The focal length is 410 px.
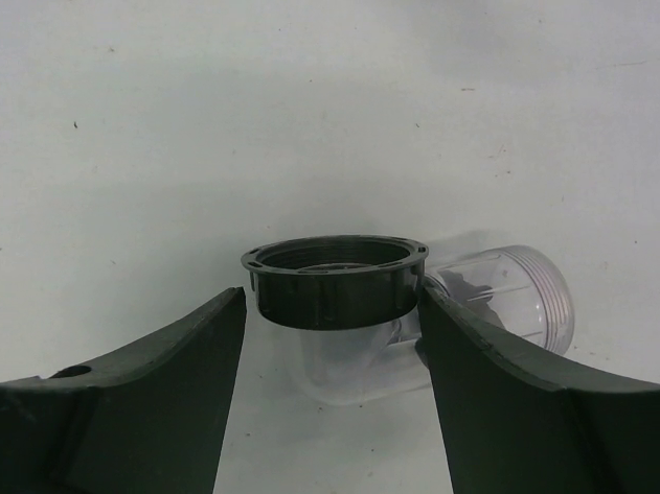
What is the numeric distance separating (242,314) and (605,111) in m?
0.276

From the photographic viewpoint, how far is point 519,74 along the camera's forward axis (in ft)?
0.804

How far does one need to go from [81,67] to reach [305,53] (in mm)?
95

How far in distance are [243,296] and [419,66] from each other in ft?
0.512

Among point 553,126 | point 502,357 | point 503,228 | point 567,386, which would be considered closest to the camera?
point 567,386

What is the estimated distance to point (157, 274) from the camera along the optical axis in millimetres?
162

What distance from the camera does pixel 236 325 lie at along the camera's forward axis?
0.138m

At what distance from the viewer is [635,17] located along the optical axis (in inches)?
11.54

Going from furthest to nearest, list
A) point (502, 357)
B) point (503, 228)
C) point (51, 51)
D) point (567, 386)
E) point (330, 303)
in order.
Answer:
point (503, 228) > point (51, 51) > point (330, 303) > point (502, 357) > point (567, 386)

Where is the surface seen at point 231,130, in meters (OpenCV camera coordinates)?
(-0.043, -0.051, 0.178)

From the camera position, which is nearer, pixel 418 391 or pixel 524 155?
pixel 418 391

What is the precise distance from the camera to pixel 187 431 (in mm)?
94

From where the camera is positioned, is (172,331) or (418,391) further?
(418,391)

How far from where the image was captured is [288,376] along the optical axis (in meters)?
0.177

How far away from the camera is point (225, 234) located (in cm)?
17.3

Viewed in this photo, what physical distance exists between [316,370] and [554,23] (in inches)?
10.37

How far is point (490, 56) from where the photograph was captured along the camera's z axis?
0.780ft

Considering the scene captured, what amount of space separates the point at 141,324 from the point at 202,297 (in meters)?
0.025

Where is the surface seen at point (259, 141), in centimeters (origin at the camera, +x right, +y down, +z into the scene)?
(-3.1, -4.7, 18.2)

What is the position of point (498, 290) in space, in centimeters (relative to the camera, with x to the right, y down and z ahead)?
(6.9, 1.8, 16.7)

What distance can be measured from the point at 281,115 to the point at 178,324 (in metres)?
0.115

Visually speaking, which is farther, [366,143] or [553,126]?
[553,126]

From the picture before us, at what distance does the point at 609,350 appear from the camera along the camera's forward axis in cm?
25.2
